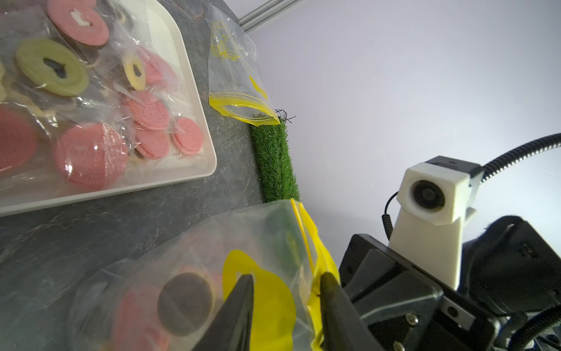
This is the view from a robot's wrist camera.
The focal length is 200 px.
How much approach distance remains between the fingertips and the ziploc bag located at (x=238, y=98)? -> The ziploc bag located at (x=238, y=98) is 32.2 centimeters ahead.
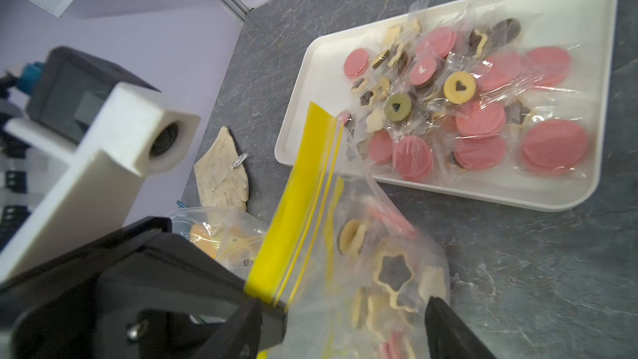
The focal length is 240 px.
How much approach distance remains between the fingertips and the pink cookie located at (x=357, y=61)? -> The pink cookie located at (x=357, y=61) is 35.4 centimeters ahead.
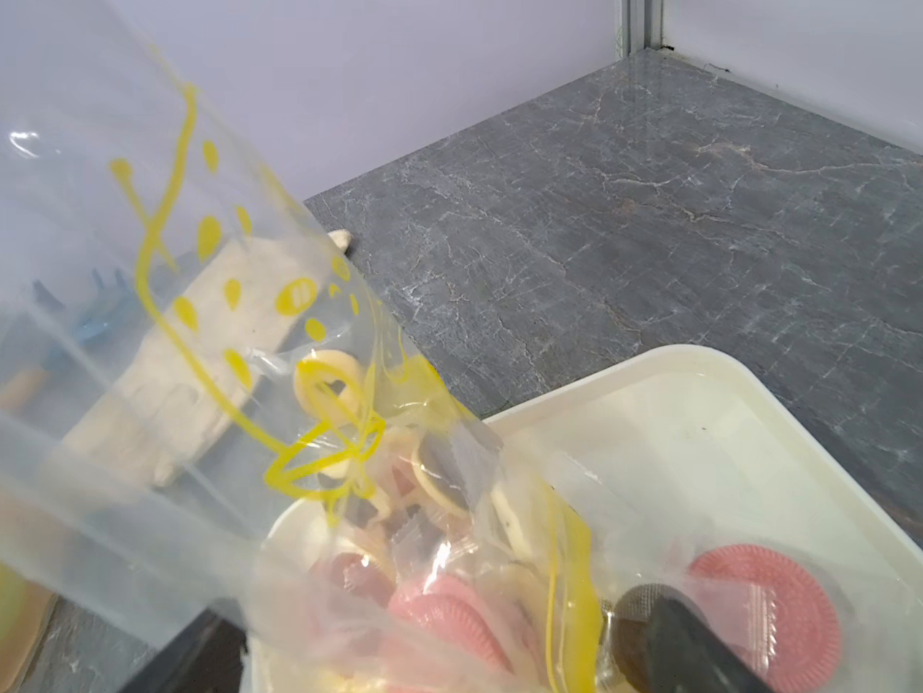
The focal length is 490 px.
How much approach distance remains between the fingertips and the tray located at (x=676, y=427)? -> The tray located at (x=676, y=427) is 12.0 centimeters ahead.
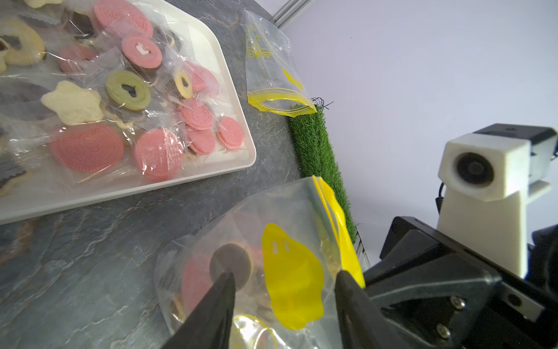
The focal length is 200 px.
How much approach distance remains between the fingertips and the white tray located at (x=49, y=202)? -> The white tray located at (x=49, y=202) is 5.3 centimeters ahead.
